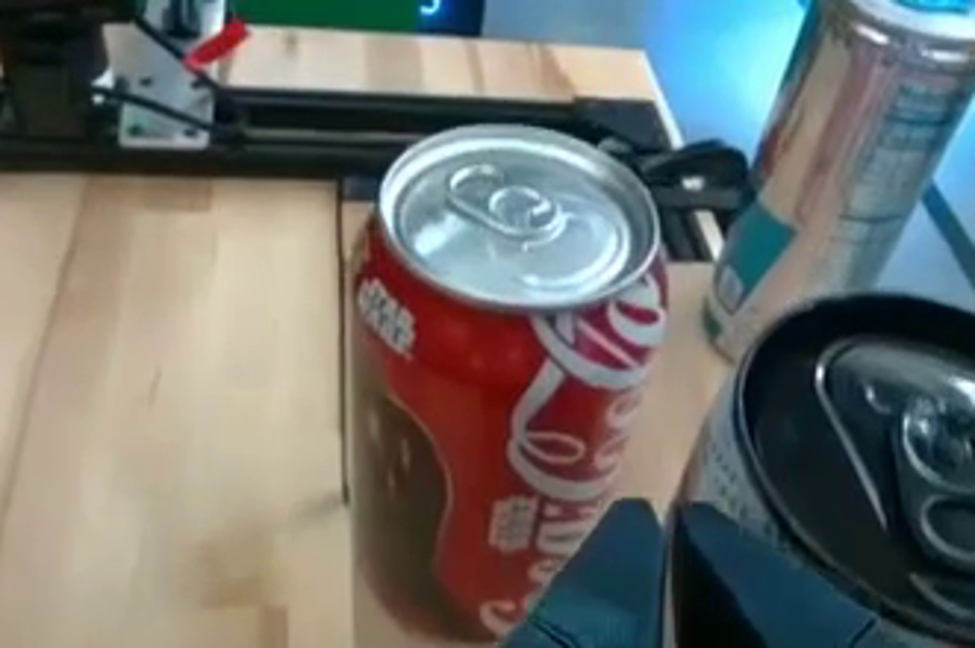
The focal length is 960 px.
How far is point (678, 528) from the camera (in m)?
0.098
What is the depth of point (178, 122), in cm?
59.1
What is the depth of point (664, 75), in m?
2.541
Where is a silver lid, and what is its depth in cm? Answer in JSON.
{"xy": [516, 207], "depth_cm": 18.8}
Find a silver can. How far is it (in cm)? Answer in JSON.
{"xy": [923, 458], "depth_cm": 11.2}
